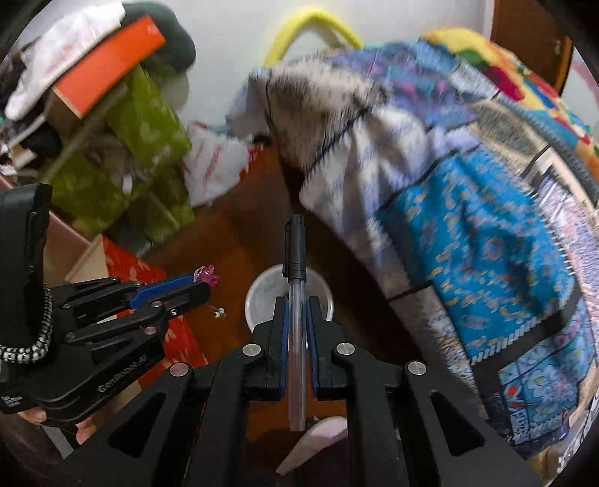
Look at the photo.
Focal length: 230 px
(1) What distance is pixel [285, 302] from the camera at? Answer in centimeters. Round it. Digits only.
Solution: 11
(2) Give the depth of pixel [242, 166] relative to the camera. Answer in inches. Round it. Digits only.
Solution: 34
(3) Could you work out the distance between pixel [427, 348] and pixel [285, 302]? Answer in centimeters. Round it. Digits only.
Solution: 28
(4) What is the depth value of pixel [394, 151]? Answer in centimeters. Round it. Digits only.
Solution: 25
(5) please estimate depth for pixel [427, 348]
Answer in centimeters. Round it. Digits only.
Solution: 27
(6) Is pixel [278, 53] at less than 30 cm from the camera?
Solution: No.
